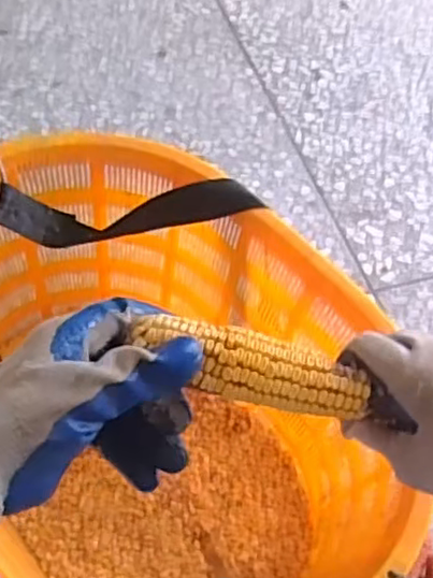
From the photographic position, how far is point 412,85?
1.50 meters

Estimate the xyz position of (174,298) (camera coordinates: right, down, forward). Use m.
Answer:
(-0.061, 0.016, 0.996)

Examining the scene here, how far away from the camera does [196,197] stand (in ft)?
2.82

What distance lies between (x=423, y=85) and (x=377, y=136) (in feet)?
0.61

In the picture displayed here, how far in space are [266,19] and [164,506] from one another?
114.0cm

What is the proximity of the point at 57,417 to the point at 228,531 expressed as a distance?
0.58 meters

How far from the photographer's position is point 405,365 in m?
0.35

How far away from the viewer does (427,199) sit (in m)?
1.32

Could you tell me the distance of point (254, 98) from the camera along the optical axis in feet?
4.72

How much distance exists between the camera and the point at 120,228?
0.87 meters

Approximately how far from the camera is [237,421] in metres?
0.97

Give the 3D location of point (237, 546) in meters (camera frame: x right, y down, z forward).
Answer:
(0.026, 0.309, 0.803)

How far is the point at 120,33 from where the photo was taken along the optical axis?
5.007 ft

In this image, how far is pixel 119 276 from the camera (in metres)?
1.04

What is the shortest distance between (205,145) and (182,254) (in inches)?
18.20

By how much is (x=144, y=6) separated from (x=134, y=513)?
1168mm

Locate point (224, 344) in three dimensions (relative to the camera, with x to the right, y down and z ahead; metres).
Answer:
(0.003, 0.028, 0.348)
